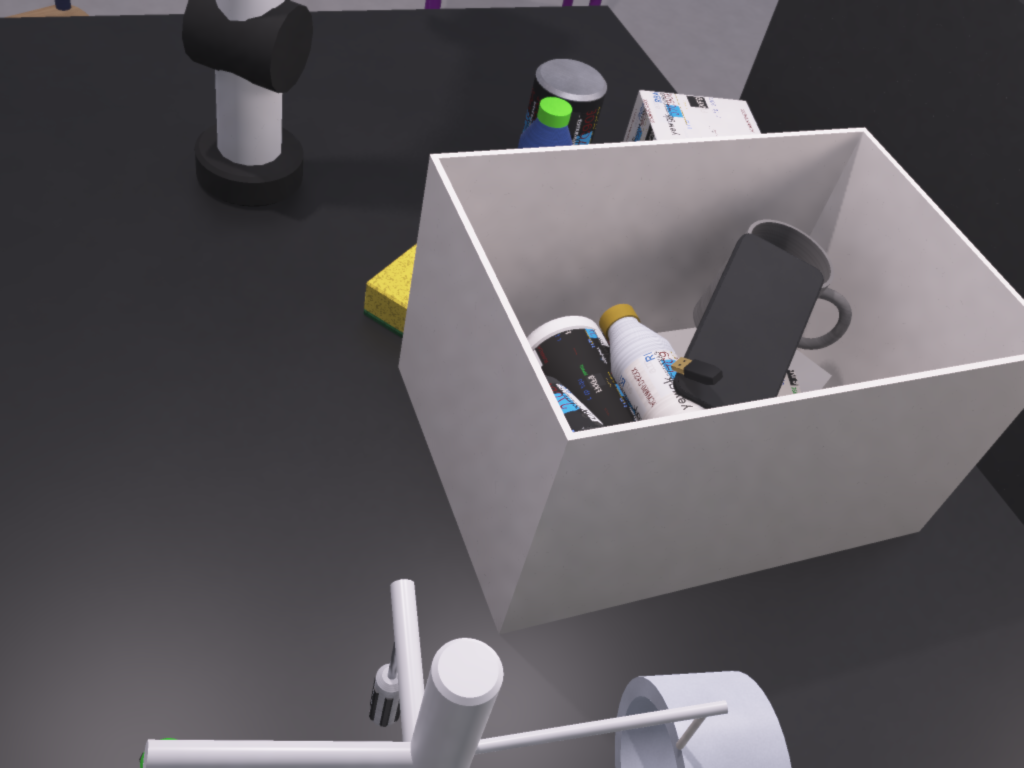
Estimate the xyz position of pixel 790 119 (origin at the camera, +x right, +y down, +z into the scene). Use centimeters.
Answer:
(41.6, -39.5, 152.0)

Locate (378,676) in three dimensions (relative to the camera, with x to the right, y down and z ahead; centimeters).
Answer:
(-7.2, 15.9, 55.2)

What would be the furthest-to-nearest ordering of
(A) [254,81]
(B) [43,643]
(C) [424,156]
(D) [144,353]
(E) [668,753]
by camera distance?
(C) [424,156], (A) [254,81], (D) [144,353], (B) [43,643], (E) [668,753]

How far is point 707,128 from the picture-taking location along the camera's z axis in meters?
1.089

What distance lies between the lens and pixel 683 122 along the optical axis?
1089 millimetres

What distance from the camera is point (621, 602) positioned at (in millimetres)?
750

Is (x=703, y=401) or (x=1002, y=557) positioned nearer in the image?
(x=703, y=401)

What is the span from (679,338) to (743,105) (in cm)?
33.8

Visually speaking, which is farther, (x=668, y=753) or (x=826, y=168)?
(x=826, y=168)

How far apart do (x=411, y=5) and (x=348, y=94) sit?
2.169 m

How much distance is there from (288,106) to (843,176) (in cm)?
58.2

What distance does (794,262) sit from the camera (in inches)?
30.44

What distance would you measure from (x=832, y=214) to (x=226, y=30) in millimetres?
543

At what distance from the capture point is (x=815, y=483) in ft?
2.334

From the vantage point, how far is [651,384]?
0.736m

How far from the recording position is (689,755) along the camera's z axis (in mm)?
427

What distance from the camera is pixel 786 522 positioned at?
29.32 inches

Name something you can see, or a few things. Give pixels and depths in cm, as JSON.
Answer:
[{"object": "USB stick", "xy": [698, 371], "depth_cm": 70.3}, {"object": "phone", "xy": [752, 324], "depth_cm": 74.7}]
